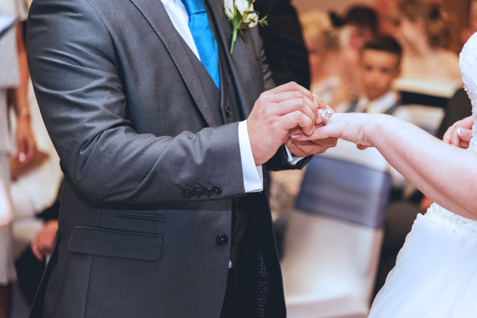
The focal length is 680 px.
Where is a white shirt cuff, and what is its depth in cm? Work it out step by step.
Position in the image: (249, 162)
Edges: (240, 122), (255, 191)
Apparent size = sqrt((255 - 240)**2 + (191 - 122)**2) = 71 px
Physical size ~ 11.5 cm
Depth = focal length * physical size / apparent size = 680 * 11.5 / 71 = 110.1 cm
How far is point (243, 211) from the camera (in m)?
1.257
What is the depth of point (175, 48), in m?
1.162
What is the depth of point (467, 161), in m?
1.034
